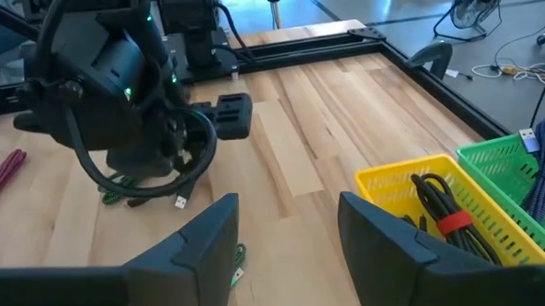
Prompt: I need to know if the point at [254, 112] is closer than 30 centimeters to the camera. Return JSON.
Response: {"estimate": false}

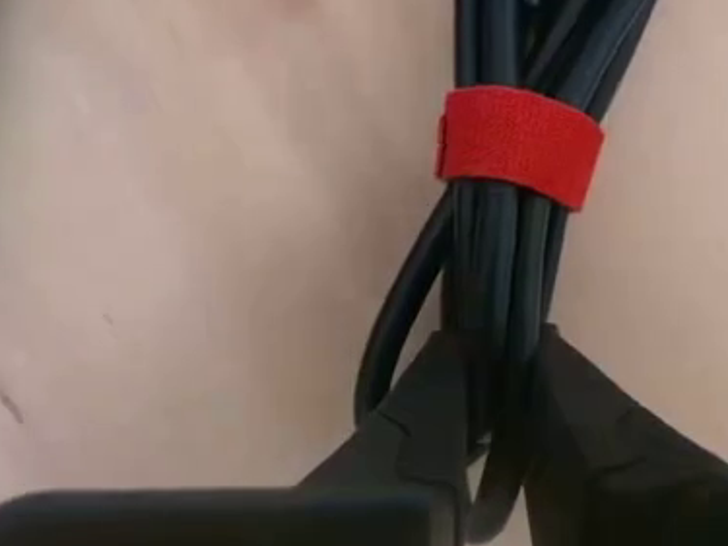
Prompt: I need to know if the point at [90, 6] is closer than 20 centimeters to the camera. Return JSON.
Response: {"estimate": true}

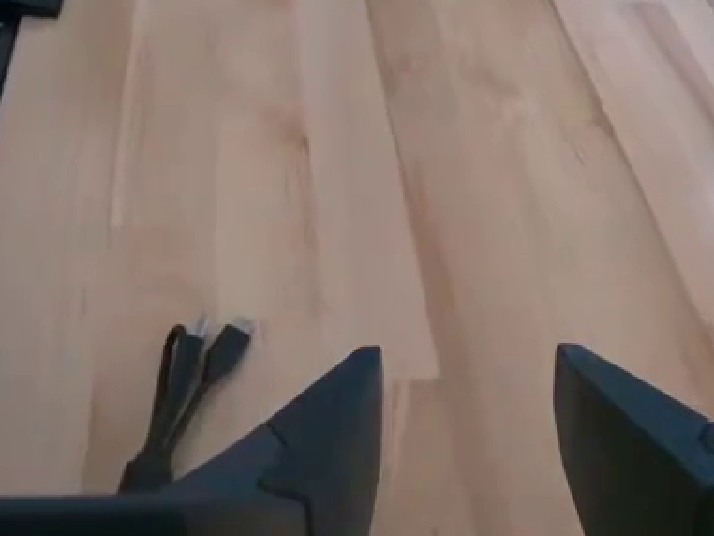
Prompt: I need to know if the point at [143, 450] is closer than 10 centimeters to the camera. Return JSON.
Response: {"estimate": false}

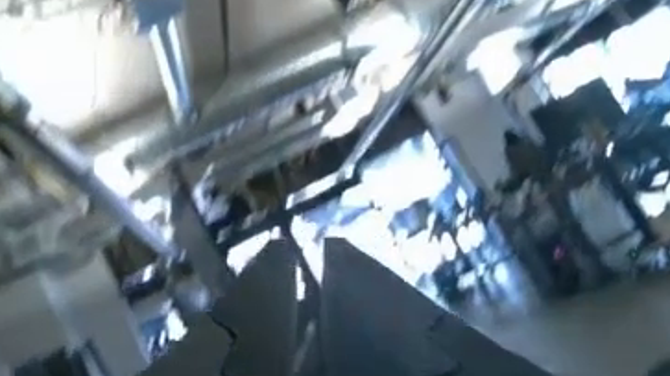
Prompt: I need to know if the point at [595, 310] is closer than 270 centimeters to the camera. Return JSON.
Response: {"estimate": false}

